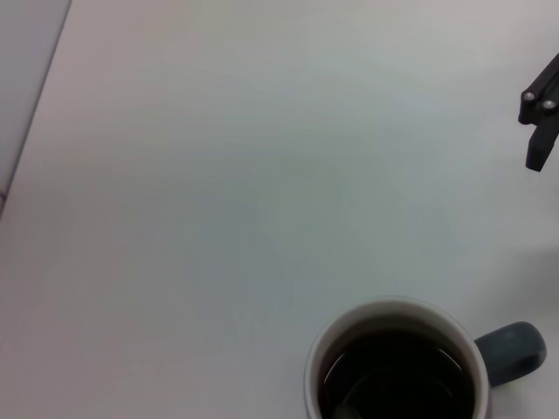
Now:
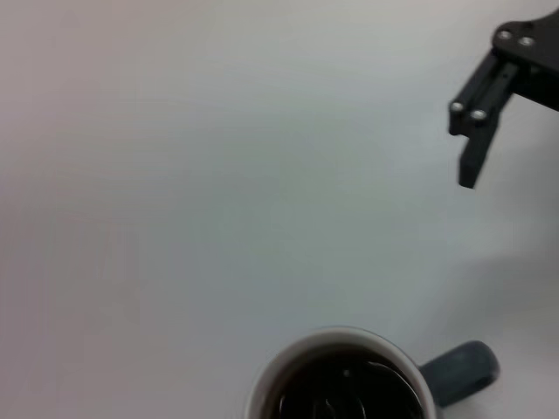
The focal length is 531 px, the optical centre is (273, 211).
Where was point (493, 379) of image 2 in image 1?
[538, 363]
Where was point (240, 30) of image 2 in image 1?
[307, 31]
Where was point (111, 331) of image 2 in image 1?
[171, 296]
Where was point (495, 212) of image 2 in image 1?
[545, 215]
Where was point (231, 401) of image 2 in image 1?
[280, 368]
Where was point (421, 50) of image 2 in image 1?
[481, 59]
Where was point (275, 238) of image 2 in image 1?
[330, 224]
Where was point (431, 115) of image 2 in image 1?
[488, 120]
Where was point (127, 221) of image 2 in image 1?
[191, 198]
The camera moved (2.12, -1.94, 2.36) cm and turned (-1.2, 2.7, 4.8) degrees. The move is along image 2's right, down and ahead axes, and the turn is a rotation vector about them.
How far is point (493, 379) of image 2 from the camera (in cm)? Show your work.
In image 1: (538, 363)
Lens distortion: small
Corrected for the turn = (538, 363) rotated by (1.2, -2.7, -4.8) degrees = (517, 327)
Shift in y = 327 - 379 = -52 px
Pixels from centre = 327 - 211 = 116 px
Depth = (focal length * move down - pixels from centre * move ahead) / shift = (531 * (-1.94) - 116 * 2.36) / (-52) = (-1030.14 - 273.76) / (-52) = -1303.9 / (-52) = 25.1 cm
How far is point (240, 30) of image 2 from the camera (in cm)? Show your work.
In image 1: (307, 31)
Lens distortion: small
Corrected for the turn = (307, 31) rotated by (1.2, -2.7, -4.8) degrees = (266, 18)
Shift in x = 266 - 240 = 26 px
Pixels from centre = 266 - 273 = -7 px
Depth = (focal length * move right - pixels from centre * move ahead) / shift = (531 * 2.12 - (-7) * 2.36) / 26 = (1125.72 - (-16.52)) / 26 = 1142.24 / 26 = 43.9 cm
